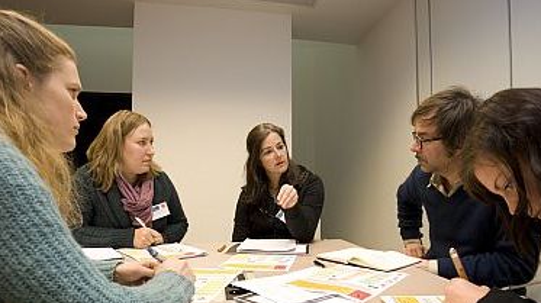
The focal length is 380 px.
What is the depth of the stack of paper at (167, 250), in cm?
125.3
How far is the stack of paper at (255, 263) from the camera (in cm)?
110.6
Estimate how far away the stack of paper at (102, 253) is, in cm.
104.5
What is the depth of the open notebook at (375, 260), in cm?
104.9
